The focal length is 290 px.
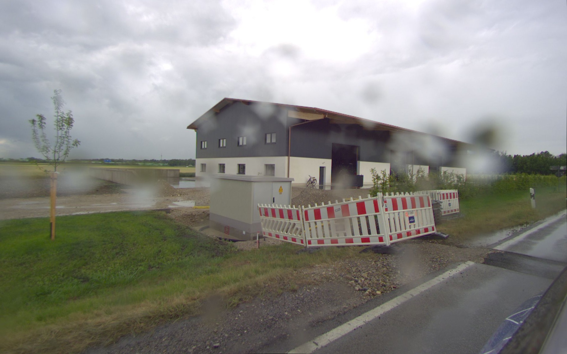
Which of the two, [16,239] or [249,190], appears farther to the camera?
[249,190]

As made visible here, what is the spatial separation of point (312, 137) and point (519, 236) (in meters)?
26.8

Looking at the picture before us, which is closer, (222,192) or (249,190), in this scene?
(249,190)

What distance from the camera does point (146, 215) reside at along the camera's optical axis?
37.4 ft

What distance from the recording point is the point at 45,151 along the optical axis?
24.2 feet

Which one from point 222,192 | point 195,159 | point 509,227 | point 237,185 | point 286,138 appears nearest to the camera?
point 509,227

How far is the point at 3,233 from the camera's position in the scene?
7968 millimetres

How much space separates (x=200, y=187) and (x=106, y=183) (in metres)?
8.70

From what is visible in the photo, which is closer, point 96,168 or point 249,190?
point 249,190

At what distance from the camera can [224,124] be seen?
132 feet

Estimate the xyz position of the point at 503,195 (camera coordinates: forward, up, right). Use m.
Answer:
(22.61, -1.63, 17.28)

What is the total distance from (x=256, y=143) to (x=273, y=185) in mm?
24237

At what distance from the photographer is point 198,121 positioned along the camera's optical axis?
4570 centimetres

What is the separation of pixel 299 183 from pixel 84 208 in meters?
22.0

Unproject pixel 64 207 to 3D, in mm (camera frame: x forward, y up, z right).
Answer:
(13194, -1461, -9669)

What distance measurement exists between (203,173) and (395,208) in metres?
41.8

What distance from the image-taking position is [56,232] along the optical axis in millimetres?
8151

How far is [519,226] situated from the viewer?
829 cm

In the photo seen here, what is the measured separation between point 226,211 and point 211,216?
4.03 feet

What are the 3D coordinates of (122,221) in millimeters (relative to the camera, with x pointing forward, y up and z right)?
(9850, -1567, -5269)

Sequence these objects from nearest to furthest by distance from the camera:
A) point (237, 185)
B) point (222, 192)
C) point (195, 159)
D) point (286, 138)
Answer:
1. point (237, 185)
2. point (222, 192)
3. point (286, 138)
4. point (195, 159)

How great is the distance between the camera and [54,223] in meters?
9.31

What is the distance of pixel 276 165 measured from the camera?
104 feet
